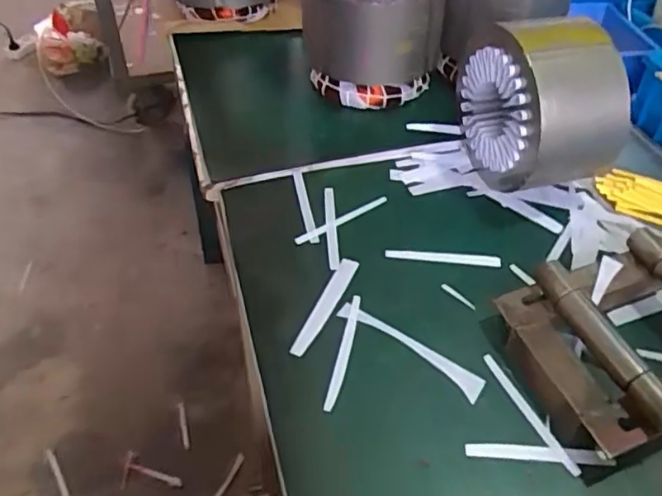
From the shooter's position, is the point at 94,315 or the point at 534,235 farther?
the point at 94,315

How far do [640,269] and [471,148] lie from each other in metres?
0.20

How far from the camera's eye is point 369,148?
1.967 ft

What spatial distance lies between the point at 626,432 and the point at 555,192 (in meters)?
0.26

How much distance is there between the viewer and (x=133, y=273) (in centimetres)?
154.3

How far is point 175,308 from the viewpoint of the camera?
4.718 ft

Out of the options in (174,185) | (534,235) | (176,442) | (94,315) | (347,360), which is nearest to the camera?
(347,360)

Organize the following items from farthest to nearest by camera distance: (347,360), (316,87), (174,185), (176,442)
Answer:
(174,185) > (176,442) > (316,87) > (347,360)

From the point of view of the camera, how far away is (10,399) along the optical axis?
1.33 m

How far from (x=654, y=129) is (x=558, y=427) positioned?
1.312 ft

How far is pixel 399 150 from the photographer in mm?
596

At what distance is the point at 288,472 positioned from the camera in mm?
410

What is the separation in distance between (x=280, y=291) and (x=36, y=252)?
1.40 metres

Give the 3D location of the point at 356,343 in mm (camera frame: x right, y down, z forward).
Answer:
(20, 71, 460)

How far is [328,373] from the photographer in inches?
17.37

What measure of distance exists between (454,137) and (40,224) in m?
1.47

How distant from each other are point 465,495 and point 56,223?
5.279 feet

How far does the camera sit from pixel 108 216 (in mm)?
1732

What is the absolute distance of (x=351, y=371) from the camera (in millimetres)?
442

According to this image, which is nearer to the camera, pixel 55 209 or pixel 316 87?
pixel 316 87

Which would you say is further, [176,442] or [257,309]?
[176,442]

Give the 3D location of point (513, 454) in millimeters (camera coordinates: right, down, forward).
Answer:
(121, 134, 400)

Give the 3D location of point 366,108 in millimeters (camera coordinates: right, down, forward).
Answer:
(39, -153, 647)
